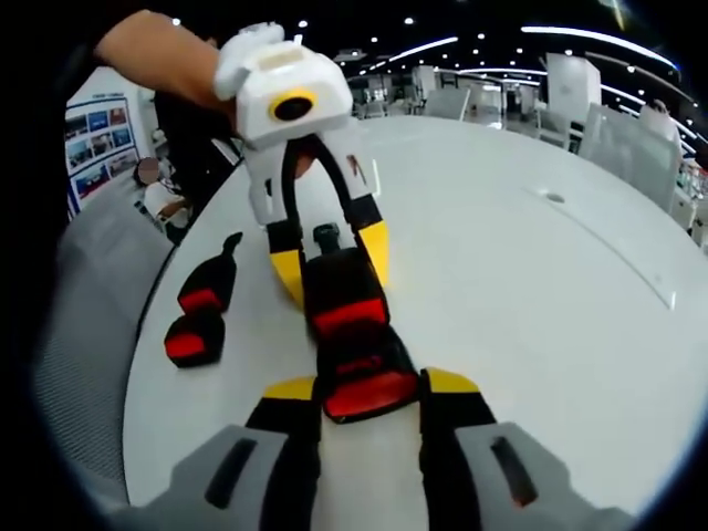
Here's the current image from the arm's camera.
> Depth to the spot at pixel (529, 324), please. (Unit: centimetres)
13.2 cm
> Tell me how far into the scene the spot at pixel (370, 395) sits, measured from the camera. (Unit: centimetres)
9.8 cm
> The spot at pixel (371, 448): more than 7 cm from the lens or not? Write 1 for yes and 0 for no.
1
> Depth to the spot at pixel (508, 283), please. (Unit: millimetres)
164 mm
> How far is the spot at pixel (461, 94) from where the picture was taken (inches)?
39.5 in
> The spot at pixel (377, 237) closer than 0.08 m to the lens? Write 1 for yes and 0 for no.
0
